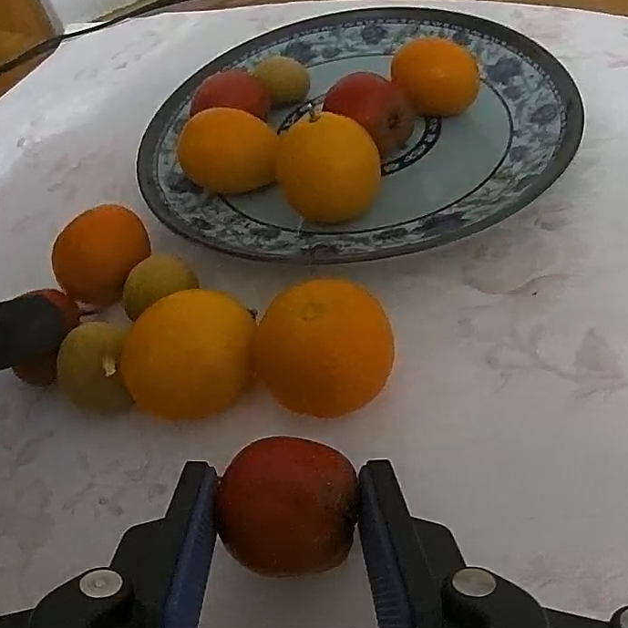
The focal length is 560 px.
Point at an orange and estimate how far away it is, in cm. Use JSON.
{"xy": [323, 340], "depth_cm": 13.2}
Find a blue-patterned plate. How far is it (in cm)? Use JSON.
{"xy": [464, 171], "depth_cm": 18.6}
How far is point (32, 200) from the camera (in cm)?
25.4
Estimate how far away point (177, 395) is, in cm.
14.7
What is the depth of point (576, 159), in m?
0.182
